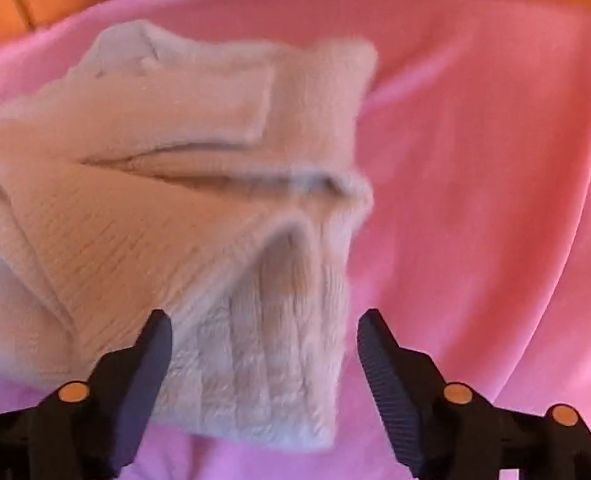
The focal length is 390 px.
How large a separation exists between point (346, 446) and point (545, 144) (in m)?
0.281

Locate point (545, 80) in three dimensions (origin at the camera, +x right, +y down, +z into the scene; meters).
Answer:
(0.270, -0.161, 0.324)

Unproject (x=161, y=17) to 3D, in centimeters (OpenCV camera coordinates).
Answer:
(-19.0, -32.4, 47.4)

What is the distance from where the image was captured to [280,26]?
1.362 ft

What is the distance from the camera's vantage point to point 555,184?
0.256 m

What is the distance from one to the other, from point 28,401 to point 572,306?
0.359 meters

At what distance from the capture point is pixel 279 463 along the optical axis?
18.2 centimetres

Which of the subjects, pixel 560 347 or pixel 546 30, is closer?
pixel 560 347

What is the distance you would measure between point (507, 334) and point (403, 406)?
0.162 m

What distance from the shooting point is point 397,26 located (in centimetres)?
38.8

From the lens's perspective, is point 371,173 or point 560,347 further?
point 371,173

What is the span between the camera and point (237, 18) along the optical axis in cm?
43.8

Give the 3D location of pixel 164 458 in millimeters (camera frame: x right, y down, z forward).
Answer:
(-71, 126, 187)

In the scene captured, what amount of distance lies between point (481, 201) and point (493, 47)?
225 millimetres

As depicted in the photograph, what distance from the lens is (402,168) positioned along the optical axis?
277 mm

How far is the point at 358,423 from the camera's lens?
189mm

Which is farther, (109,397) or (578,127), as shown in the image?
(578,127)

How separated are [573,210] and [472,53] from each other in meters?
0.203

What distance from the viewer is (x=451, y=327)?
0.698ft

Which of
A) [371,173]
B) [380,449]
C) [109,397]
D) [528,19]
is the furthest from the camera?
[528,19]

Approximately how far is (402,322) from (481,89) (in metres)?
0.239

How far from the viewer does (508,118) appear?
0.972ft

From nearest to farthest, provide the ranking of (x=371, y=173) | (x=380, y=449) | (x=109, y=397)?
1. (x=109, y=397)
2. (x=380, y=449)
3. (x=371, y=173)
